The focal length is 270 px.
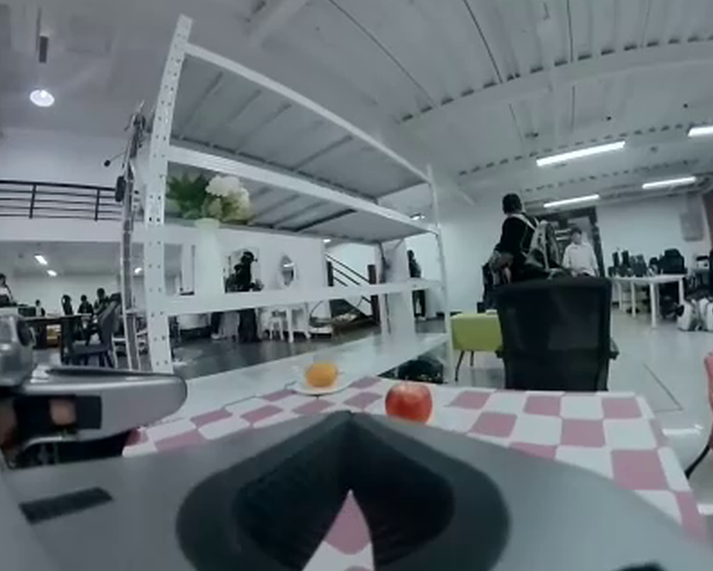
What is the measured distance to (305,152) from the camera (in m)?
1.454

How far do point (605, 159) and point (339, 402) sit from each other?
211.93 inches

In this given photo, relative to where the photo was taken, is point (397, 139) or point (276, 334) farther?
point (276, 334)

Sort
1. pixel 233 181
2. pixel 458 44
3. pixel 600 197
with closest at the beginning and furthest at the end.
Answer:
pixel 233 181
pixel 458 44
pixel 600 197

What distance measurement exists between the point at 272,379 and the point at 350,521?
896mm

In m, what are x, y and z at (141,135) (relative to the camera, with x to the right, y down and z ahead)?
(-0.995, -0.685, 0.973)

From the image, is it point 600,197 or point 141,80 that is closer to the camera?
point 141,80

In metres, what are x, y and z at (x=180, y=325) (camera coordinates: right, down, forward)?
(-3.679, 0.837, 5.150)

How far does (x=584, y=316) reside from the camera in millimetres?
877

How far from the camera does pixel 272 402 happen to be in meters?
0.591

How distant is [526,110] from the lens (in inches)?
95.37

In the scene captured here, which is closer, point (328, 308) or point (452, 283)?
point (328, 308)

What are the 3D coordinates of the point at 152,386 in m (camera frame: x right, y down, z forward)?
(-0.112, 0.055, 0.125)

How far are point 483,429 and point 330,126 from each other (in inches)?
54.13

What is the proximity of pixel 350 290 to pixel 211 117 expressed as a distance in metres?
0.996

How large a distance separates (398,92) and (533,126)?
1858mm

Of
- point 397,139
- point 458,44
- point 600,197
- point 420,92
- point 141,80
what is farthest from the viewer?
point 600,197

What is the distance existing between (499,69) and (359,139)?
5.800ft

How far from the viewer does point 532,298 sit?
98.2cm

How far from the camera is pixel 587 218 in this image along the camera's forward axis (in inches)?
163.36

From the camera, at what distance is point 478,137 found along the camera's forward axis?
303.9cm

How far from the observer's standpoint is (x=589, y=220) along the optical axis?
4136 mm

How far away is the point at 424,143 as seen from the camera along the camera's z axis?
10.429 ft
